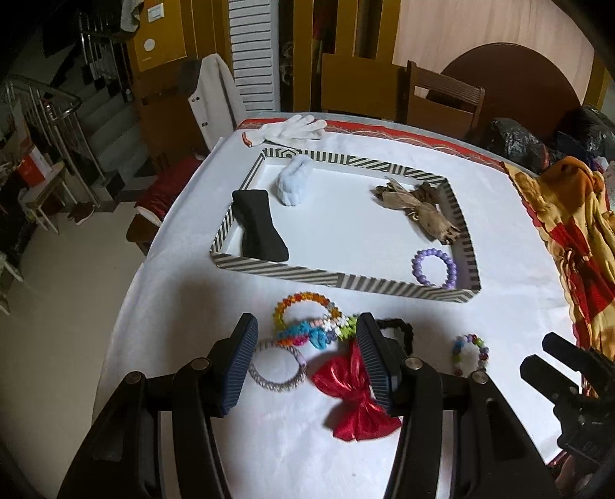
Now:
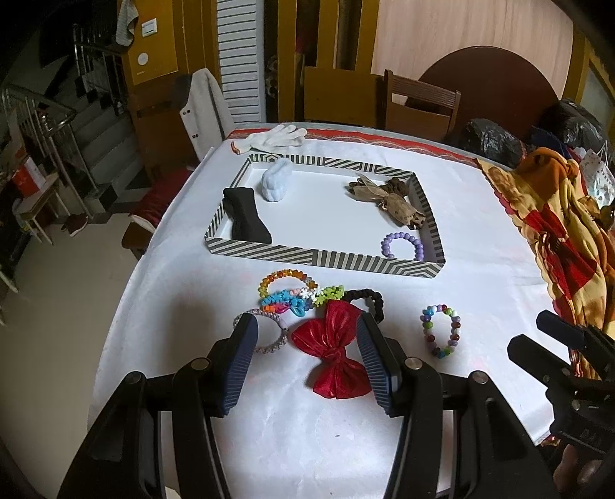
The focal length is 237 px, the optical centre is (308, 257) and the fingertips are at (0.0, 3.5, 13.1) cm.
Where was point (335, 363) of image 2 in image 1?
[358, 406]
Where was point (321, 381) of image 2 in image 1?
[342, 424]
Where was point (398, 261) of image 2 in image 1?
[432, 289]
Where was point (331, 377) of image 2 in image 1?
[352, 420]
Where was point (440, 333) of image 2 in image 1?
[467, 367]
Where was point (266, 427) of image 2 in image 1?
[280, 467]
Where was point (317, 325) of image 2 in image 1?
[341, 364]
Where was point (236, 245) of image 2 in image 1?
[247, 263]
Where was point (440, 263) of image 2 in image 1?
[475, 290]
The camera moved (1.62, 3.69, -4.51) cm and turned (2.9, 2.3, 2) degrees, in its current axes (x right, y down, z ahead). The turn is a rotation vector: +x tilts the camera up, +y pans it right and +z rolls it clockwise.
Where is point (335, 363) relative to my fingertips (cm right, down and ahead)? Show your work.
Match in image 1: (358, 406)
Lens distortion: too large to triangulate
Depth by eye ≈ 22.0 cm
Right of the camera ≈ 2.7 cm
Down from the camera ≈ 10.6 cm
Offset = (right, down, depth) - fingertips = (2.7, 10.6, 22.0) - (0.0, 3.5, 13.1) = (2.7, 7.1, 8.9) cm
Between the fingers? no
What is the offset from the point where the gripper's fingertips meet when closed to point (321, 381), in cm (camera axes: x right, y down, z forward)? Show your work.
Match in image 1: (342, 424)
Lens distortion: too large to triangulate
Depth by eye ≈ 21.0 cm
Right of the camera ≈ 1.3 cm
Down from the camera ≈ 12.2 cm
Offset = (right, down, depth) - fingertips = (1.3, 12.2, 21.0) - (0.0, 3.5, 13.1) = (1.3, 8.7, 7.9) cm
Between the fingers? no
